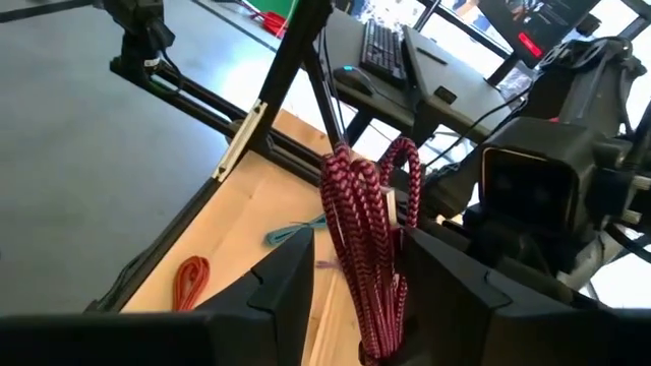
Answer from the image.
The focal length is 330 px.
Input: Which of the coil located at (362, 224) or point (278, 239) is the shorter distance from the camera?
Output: the coil located at (362, 224)
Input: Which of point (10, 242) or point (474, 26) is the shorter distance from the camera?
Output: point (10, 242)
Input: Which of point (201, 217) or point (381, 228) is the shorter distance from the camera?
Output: point (381, 228)
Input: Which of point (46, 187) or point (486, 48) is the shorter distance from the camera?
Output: point (46, 187)
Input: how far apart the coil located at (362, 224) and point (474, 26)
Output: 366.7 centimetres
